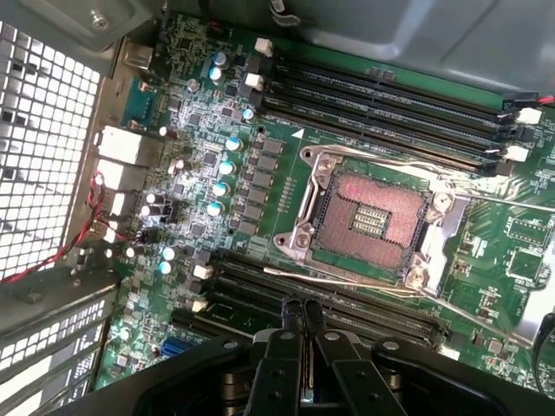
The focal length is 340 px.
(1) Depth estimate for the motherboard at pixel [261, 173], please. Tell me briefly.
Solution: Roughly 20.6 centimeters.
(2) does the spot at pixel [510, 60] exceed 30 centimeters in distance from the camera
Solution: no
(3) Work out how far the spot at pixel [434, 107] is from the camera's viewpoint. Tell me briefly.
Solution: I'd say 19.6 centimeters.
